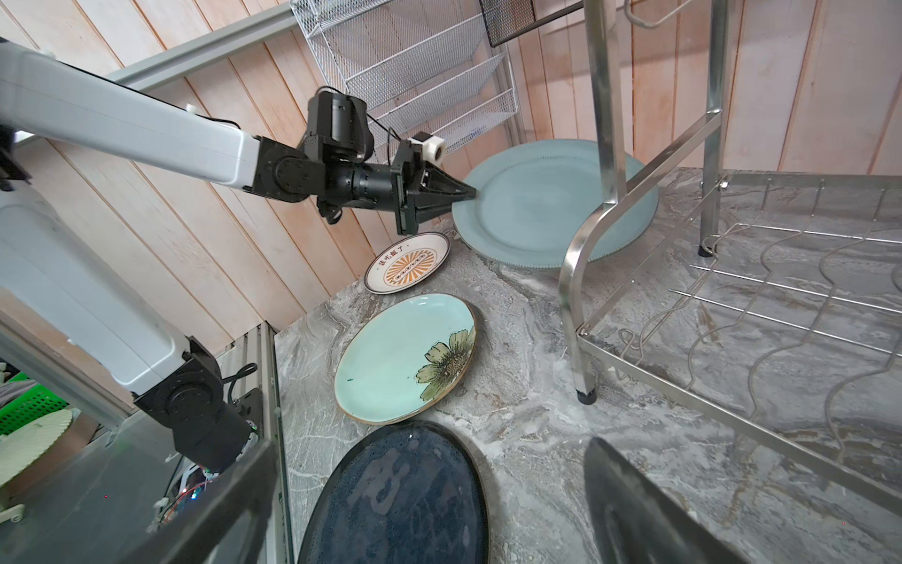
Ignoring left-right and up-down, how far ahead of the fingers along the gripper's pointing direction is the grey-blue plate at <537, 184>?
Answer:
~35.7cm
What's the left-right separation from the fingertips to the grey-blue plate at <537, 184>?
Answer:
14.7cm to the right
